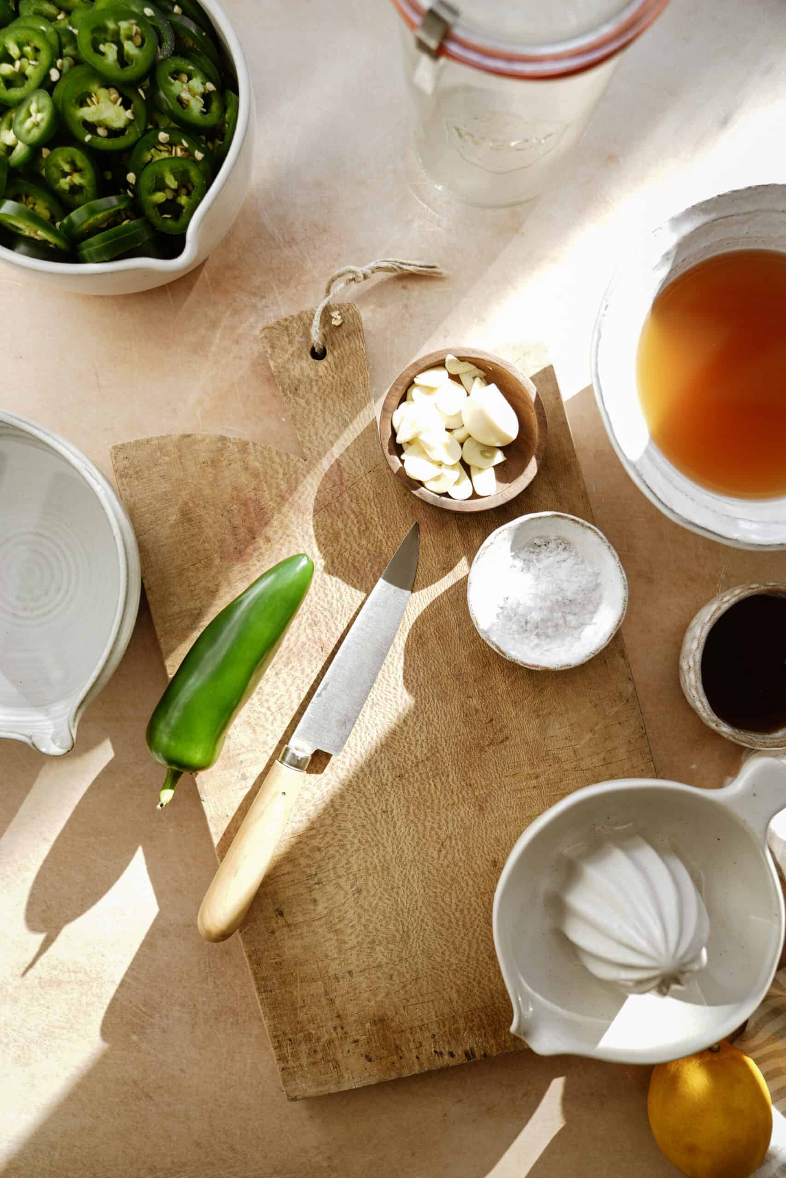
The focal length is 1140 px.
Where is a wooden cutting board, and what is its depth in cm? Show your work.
Location: (413, 740)
Opposite edges: (300, 316), (436, 1064)
Size in the image = √((436 - 300)² + (1064 - 316)²) = 760 px
Physical size ≈ 32.9 cm
Distance from the camera = focal length · physical size / size in the image = 1140 · 32.9 / 760 = 49.4 cm
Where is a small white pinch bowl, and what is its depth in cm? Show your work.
Location: (589, 554)
Opposite edges: (473, 562), (627, 607)
Size in the image = √((627 - 473)² + (607 - 562)²) = 160 px
Physical size ≈ 6.8 cm
Distance from the camera = focal length · physical size / size in the image = 1140 · 6.8 / 160 = 48.5 cm
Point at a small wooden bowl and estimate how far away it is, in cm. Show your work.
Location: (514, 450)
Opposite edges: (382, 403), (544, 449)
Size in the image = √((544 - 382)² + (449 - 403)²) = 168 px
Physical size ≈ 7.1 cm
Distance from the camera = focal length · physical size / size in the image = 1140 · 7.1 / 168 = 48.2 cm
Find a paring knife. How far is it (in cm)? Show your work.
Location: (310, 739)
Opposite edges: (207, 940), (416, 527)
Size in the image = √((416 - 207)² + (940 - 527)²) = 463 px
Physical size ≈ 19.6 cm
Distance from the camera = focal length · physical size / size in the image = 1140 · 19.6 / 463 = 48.3 cm
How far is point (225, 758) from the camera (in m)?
0.494
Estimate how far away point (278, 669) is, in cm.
49.6
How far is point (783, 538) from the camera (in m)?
0.447
